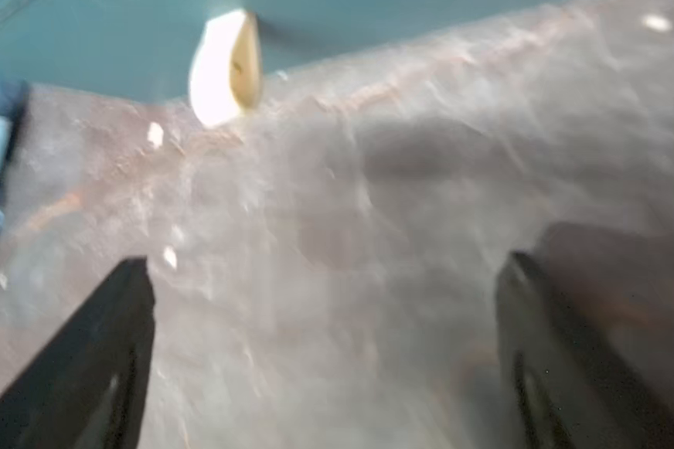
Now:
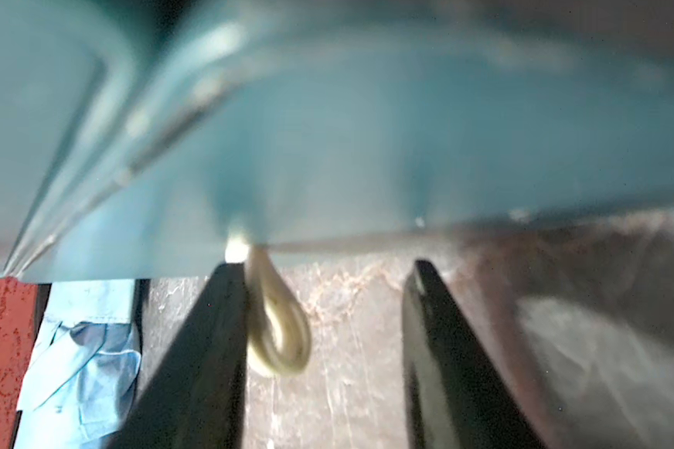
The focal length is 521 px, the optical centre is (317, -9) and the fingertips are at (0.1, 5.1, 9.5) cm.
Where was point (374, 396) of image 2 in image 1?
[290, 189]
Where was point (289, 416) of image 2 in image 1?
[194, 223]
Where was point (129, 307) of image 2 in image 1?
out of view
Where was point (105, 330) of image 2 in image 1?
out of view
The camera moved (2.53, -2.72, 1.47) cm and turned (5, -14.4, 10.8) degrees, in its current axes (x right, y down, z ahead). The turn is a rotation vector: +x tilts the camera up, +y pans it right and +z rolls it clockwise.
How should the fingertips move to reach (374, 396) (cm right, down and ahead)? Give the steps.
Match in image 1: (290, 189)
Lens distortion: small
With the camera's turn undone = (290, 189) rotated by (-5, 14.4, -10.8) degrees = (468, 238)
Disparity in y = 238 - 396 = -158 px
Pixels from centre = 238 - (-9) = 247 px
Depth = (focal length * move down - pixels from centre * move ahead) / disparity = (521 * (-2.72) - 247 * 1.47) / (-158) = (-1417.12 - 363.09) / (-158) = -1780.21 / (-158) = 11.3 cm
Right of the camera: about 1.2 cm
Down from the camera: about 8.2 cm
Offset = (right, down, depth) - fingertips = (1.2, 8.2, 11.3) - (0.1, 5.1, 9.5) = (1.1, 3.1, 1.8) cm
Between the fingers? no
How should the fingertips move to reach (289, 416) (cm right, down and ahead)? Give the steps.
Match in image 1: (194, 223)
Lens distortion: small
With the camera's turn undone = (194, 223) rotated by (-5, 14.4, -10.8) degrees = (375, 283)
Disparity in y = 283 - 416 = -133 px
Pixels from centre = 283 - (-9) = 292 px
Depth = (focal length * move down - pixels from centre * move ahead) / disparity = (521 * (-2.72) - 292 * 1.47) / (-133) = (-1417.12 - 429.24) / (-133) = -1846.36 / (-133) = 13.9 cm
Right of the camera: about -0.7 cm
Down from the camera: about 10.6 cm
Offset = (right, down, depth) - fingertips = (-0.7, 10.6, 13.9) - (0.1, 5.1, 9.5) = (-0.8, 5.5, 4.4) cm
Between the fingers? no
